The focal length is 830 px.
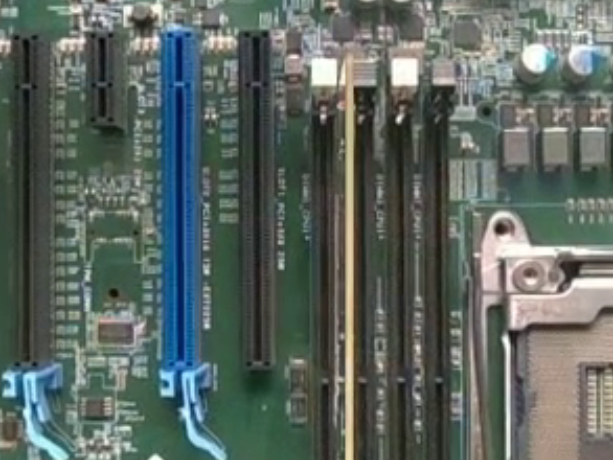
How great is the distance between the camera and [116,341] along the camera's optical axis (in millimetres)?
227

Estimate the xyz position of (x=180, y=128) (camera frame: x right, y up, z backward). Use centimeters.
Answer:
(-3.4, 2.7, -22.3)

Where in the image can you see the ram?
(350,270)

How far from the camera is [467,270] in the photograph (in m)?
0.23

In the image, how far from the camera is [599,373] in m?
0.23

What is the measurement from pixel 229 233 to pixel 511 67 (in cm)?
9.1

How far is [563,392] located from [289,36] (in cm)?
12.3

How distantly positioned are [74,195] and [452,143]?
10.6 cm

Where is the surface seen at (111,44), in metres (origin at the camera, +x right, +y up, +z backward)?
(-0.052, 0.050, -0.221)

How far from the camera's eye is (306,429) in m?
0.23

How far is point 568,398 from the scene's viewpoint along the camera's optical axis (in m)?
0.22

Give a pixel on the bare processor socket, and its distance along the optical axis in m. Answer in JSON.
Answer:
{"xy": [607, 396], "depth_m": 0.225}

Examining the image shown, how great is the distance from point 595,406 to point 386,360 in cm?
5.9

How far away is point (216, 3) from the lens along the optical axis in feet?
0.75

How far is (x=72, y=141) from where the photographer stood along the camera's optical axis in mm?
229

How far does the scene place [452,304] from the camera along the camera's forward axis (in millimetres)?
227
